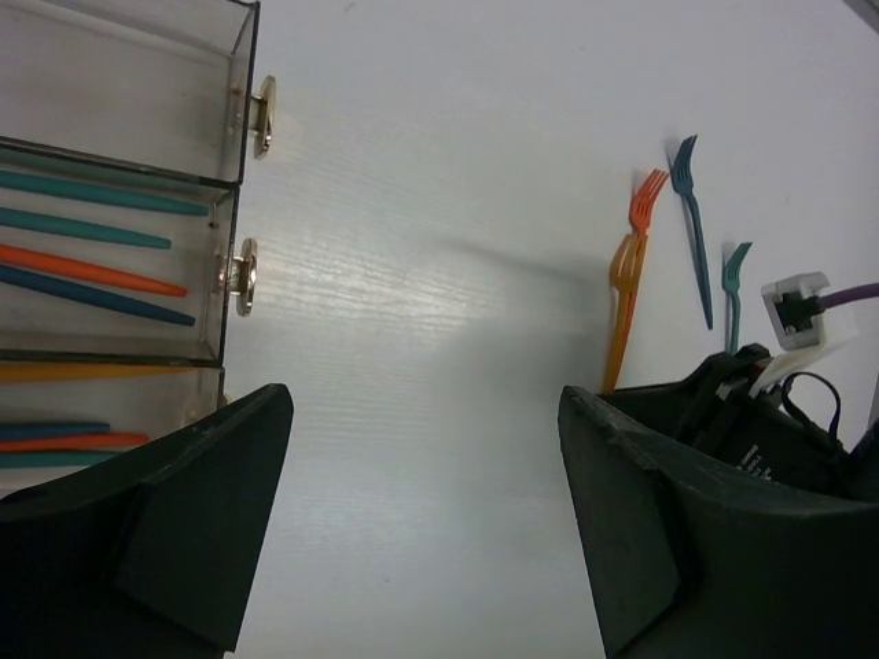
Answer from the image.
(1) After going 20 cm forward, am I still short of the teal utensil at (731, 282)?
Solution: yes
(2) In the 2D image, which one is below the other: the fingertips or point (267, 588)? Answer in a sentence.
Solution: Point (267, 588) appears below the fingertips in the 2D image.
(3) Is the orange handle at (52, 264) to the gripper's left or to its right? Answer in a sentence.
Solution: Compared with the jaws, the orange handle at (52, 264) is off to the left.
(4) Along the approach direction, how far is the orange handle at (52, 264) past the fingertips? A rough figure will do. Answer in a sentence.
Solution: Projected onto the approach axis, the distance from the fingertips to the orange handle at (52, 264) comes to 10 cm.
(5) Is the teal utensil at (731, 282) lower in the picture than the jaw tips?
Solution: No.
